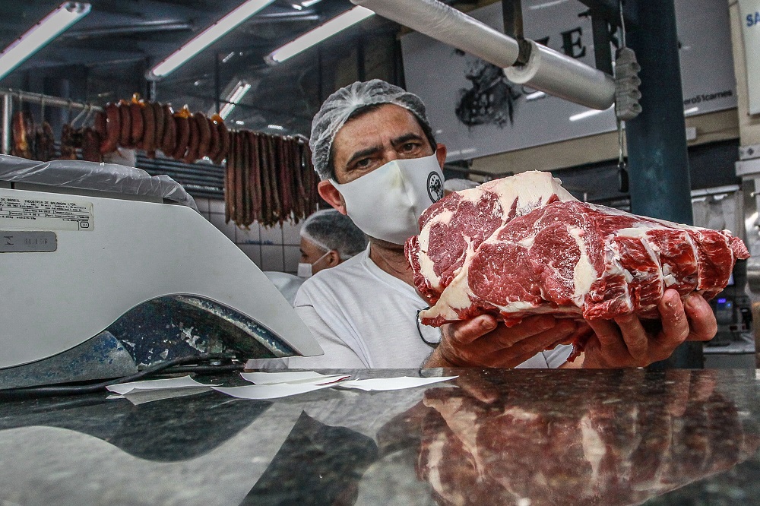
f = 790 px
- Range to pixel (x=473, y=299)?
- roughly 94.4 centimetres
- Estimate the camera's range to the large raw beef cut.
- roughly 89.5 centimetres
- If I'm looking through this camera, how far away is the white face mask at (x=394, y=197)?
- roughly 124.2 centimetres
